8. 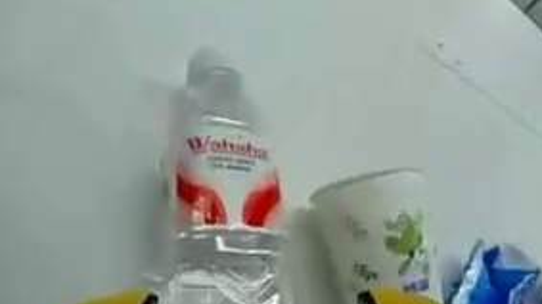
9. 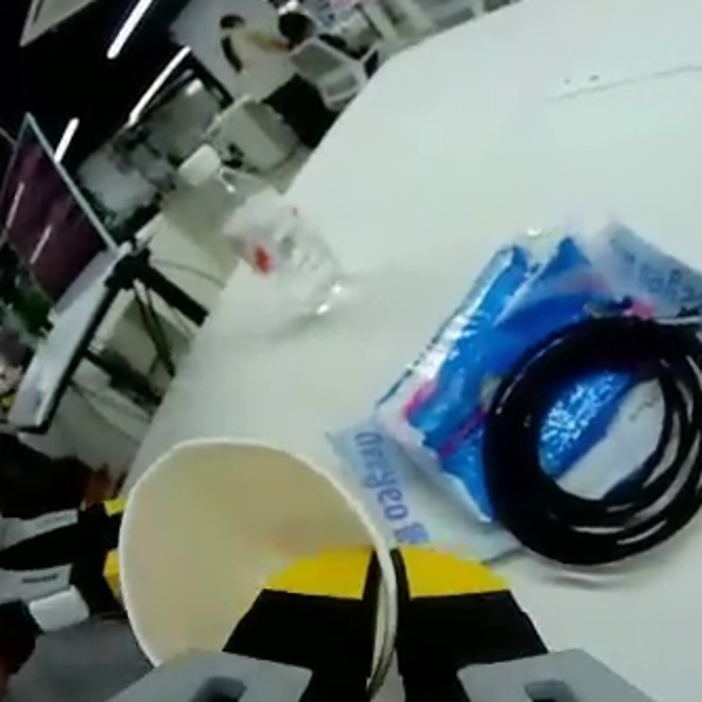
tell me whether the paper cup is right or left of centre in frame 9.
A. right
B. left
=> B.
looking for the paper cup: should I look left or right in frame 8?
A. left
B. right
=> B.
